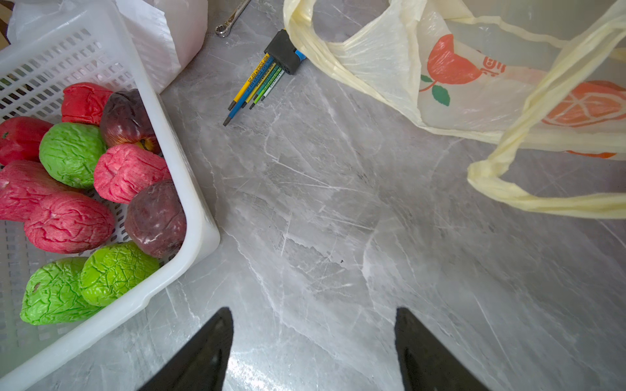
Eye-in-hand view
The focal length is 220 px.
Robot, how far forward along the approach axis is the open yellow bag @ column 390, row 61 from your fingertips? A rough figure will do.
16 cm.
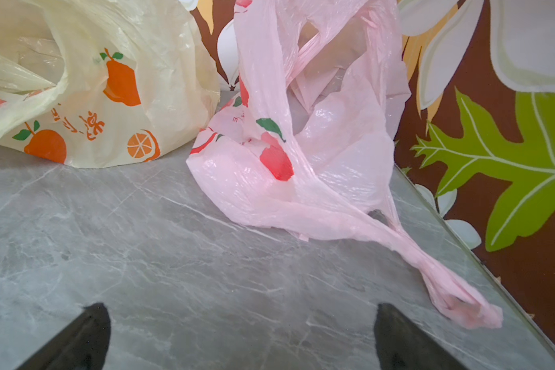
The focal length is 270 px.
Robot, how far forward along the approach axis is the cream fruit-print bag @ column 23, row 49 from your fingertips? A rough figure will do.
33 cm.
